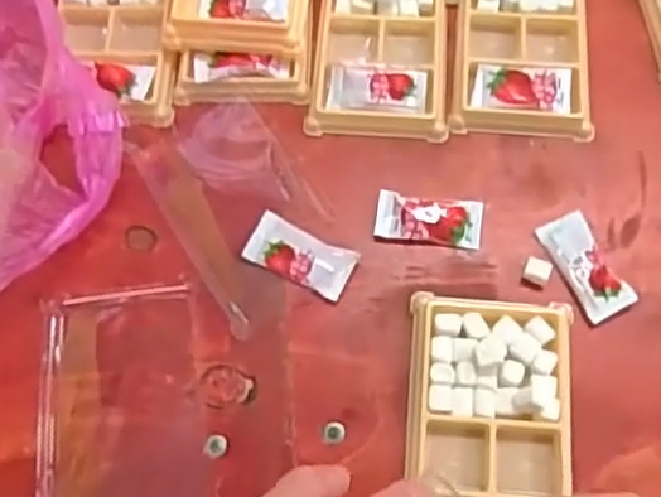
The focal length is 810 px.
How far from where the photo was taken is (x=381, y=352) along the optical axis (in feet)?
1.363

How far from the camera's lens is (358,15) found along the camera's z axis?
490 mm

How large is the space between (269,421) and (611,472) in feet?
0.546

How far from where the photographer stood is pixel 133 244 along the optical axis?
449 millimetres

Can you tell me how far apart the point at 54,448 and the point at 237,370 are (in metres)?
0.095

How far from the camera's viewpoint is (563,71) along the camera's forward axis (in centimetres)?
46.1

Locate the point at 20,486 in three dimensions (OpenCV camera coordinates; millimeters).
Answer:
(-149, 114, 399)

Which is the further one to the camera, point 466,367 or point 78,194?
point 78,194

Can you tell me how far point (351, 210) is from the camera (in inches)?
17.60

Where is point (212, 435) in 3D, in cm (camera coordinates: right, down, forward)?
(-5.8, 9.2, 40.5)

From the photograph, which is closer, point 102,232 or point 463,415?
point 463,415

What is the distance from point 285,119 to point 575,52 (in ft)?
0.572

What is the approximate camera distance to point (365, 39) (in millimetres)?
494

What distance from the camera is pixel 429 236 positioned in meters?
0.434

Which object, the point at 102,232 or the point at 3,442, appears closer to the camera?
the point at 3,442

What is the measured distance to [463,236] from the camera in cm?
43.6

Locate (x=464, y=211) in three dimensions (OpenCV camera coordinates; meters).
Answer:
(0.072, -0.020, 0.437)

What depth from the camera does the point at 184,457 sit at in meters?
0.402

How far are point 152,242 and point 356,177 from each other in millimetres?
119

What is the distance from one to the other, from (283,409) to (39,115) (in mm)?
218

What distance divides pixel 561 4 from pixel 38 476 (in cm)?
38.5
